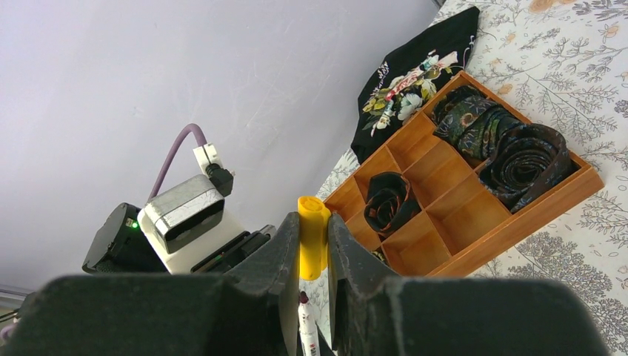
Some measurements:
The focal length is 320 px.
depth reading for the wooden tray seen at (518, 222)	359 millimeters
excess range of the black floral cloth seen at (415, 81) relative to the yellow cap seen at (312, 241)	402 millimeters
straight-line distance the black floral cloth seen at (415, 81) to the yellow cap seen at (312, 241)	479 millimeters
